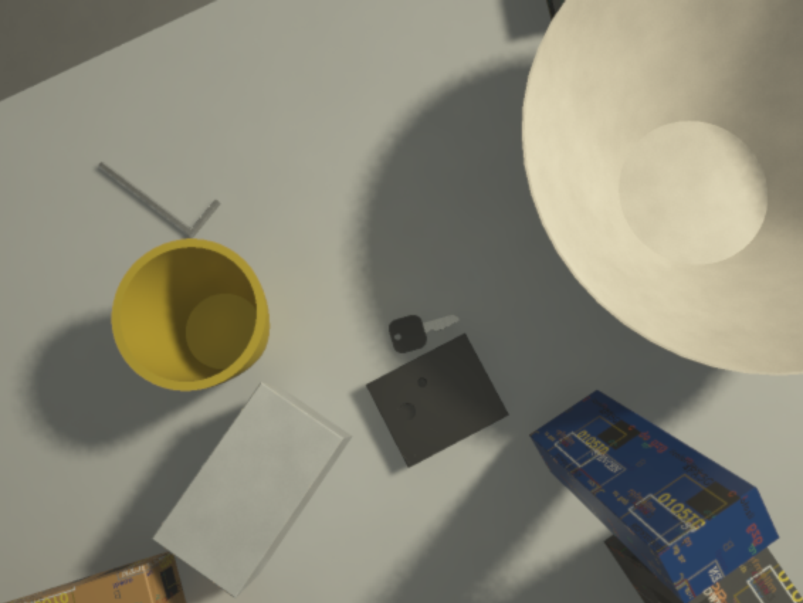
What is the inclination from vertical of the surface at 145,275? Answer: 8°
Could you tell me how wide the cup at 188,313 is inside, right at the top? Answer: 72 millimeters
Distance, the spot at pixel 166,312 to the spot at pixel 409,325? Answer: 146 millimeters
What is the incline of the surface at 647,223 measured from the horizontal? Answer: 0°
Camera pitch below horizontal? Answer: 80°
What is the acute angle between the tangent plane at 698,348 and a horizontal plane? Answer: 57°
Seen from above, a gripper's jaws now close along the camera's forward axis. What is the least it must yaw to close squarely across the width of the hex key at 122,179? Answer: 37°
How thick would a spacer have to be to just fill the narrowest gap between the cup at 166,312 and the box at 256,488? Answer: 11 millimeters
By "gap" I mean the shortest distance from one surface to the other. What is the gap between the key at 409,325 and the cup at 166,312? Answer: 73 millimeters
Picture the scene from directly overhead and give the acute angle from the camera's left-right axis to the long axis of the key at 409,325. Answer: 16°
